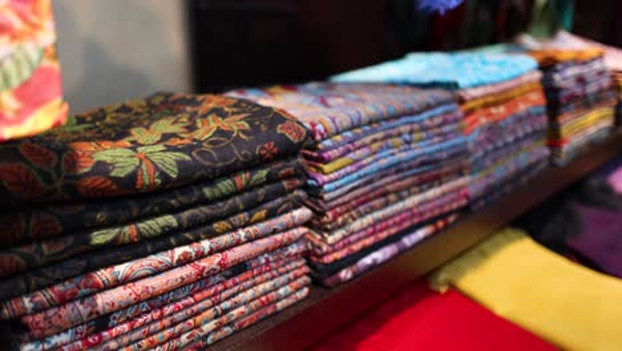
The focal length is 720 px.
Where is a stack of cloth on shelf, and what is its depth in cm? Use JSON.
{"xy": [375, 170], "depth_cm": 76.2}
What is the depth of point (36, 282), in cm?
55.8
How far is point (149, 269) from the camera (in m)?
0.602
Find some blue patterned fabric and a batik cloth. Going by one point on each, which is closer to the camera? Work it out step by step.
Blue patterned fabric: pixel (445, 71), depth ≈ 93.3 cm
Batik cloth: pixel (149, 286), depth ≈ 60.2 cm
Comparison: 60.2 < 93.3
Closer: batik cloth
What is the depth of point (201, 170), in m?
0.612
